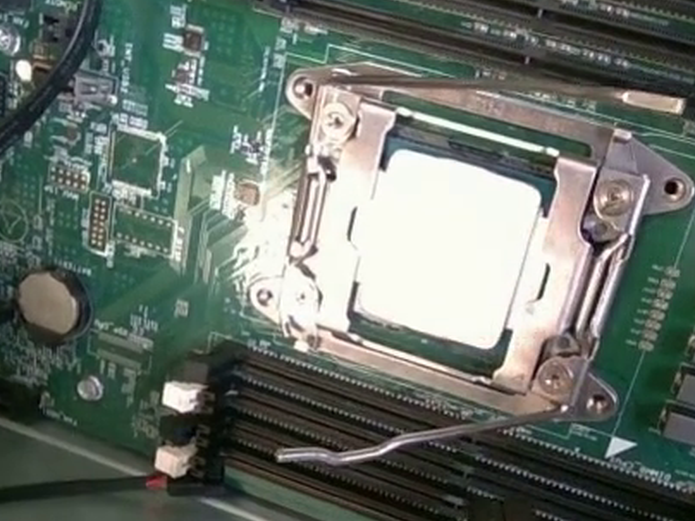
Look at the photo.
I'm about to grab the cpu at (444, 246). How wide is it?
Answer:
4.1 centimetres
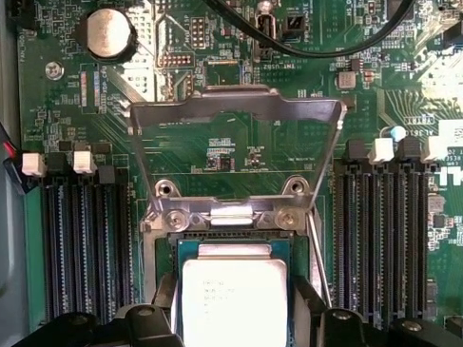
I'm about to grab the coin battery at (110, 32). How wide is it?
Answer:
2.1 centimetres
